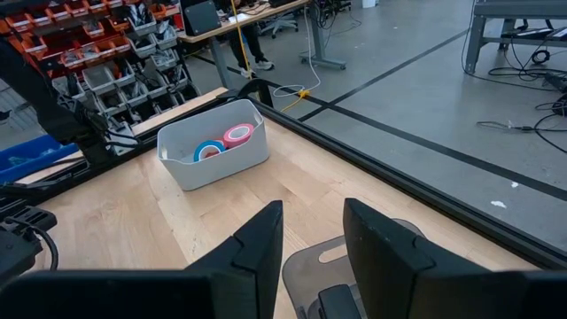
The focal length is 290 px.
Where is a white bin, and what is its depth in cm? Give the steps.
Pixel: (213, 159)
Endpoints: (163, 163), (264, 127)
Span in pixels = √((264 − 163)² + (163 − 127)²) = 107 px
Actual span ≈ 18.2 cm
Distance from the camera = focal length × actual span / span in pixels = 290 × 18.2 / 107 = 49.3 cm
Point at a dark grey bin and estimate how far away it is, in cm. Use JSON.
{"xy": [306, 269], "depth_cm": 28.4}
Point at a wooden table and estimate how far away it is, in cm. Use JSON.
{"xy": [107, 222], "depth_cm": 50.6}
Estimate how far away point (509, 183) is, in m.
1.44
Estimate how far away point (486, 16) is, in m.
2.10
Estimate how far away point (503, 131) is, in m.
1.76
